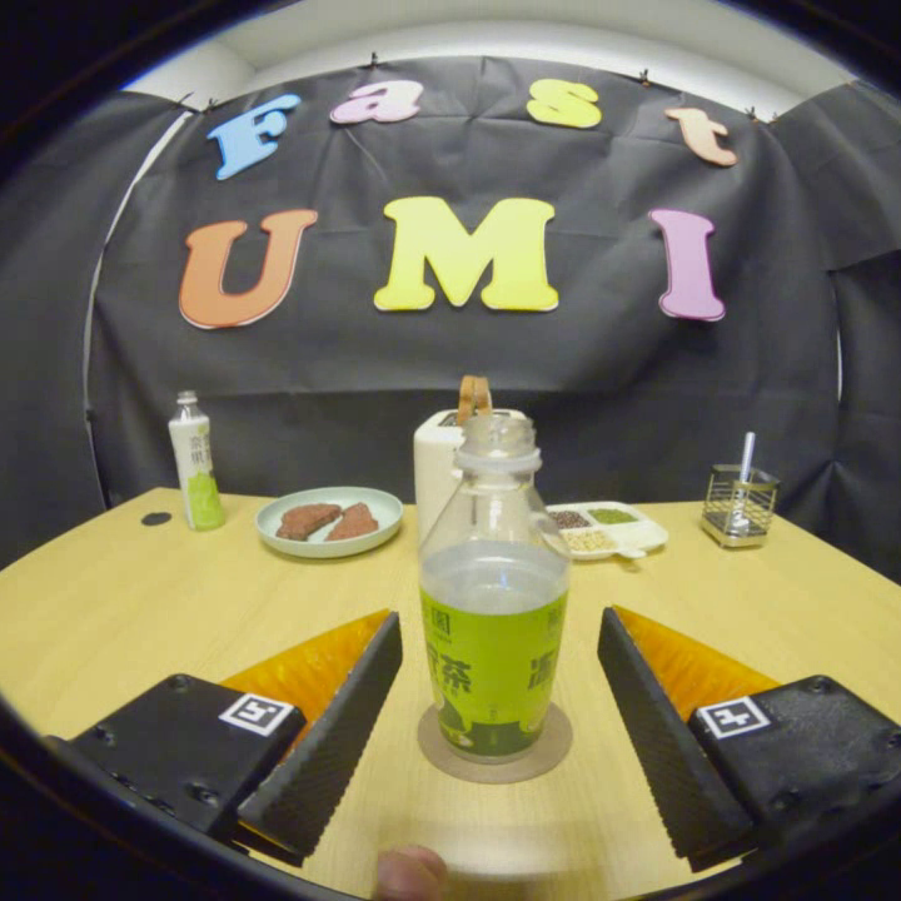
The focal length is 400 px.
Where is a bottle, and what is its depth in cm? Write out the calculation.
Pixel: (494, 558)
Endpoints: (420, 590), (567, 586)
Size in the image = √((567 − 420)² + (590 − 586)²) = 147 px
Physical size ≈ 5.2 cm
Depth = focal length × physical size ÷ size in the image = 400 × 5.2 ÷ 147 = 14.1 cm
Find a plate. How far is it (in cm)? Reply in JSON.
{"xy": [344, 496], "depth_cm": 57.9}
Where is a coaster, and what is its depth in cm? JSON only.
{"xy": [539, 758], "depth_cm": 15.8}
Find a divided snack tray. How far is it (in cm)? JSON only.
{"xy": [612, 529], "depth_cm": 47.5}
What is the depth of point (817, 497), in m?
0.809
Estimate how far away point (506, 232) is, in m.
0.656
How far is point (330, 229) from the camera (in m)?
0.599
